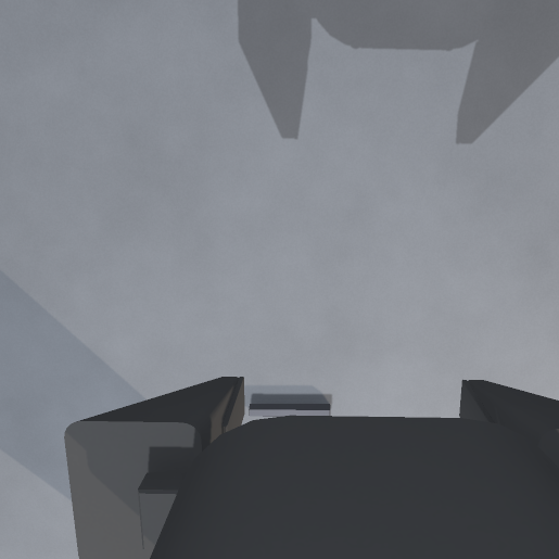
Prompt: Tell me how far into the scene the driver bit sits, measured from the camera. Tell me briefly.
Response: I'd say 227 millimeters.

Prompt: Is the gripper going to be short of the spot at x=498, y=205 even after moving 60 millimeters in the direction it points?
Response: yes

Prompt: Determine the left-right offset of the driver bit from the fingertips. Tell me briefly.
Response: For the driver bit: 23 millimeters left.

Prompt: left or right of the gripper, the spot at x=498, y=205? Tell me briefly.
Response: From what I can see, right.

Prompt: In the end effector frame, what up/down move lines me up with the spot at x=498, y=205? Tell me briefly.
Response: Target offset 47 millimeters up.

